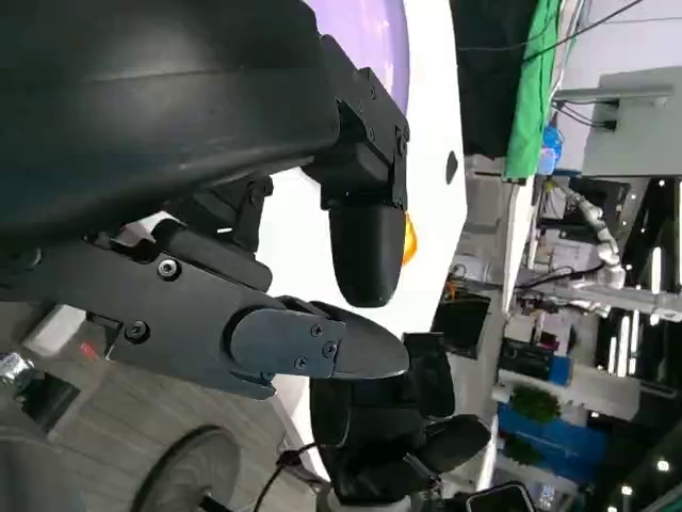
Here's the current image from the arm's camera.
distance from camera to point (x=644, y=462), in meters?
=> 3.928 meters or so.
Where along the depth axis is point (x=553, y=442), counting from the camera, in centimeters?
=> Around 441.5 centimeters.
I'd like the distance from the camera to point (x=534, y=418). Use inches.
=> 176.6 inches or so.
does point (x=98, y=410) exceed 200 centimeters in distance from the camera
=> No
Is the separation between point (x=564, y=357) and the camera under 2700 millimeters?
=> No
